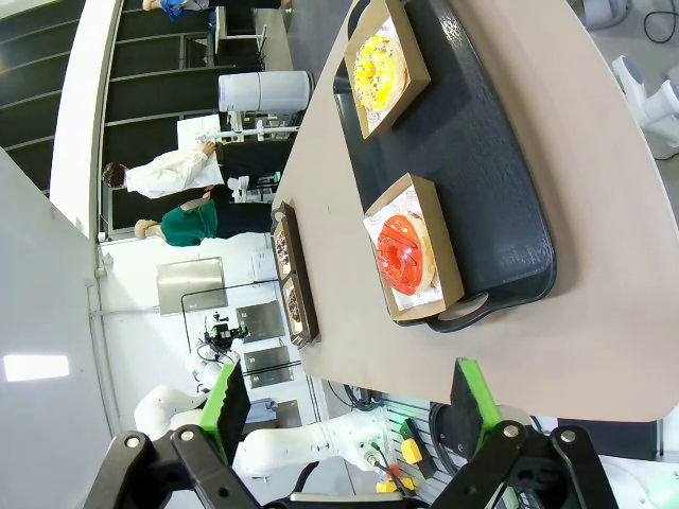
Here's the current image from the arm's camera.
Say how far point [39, 434] is from point [582, 336]. Answer in m.
Approximately 3.06 m
What's the camera depth reading for point [324, 258]? Answer in m.
Approximately 0.83 m
Compute the depth of point [582, 336] in camera coordinates. Answer in m.
Approximately 0.25 m
What's the distance between point [73, 444] and point [236, 124]? Answer in m.
Approximately 3.11 m
hey which is further back, point [39, 434] or point [73, 444]
Point [73, 444]
From where this photo was taken, how far away is point [129, 242]? Answer in m.
Approximately 4.26 m
At what distance from the camera does point [180, 161] appear? Answer in m.
Approximately 2.27 m
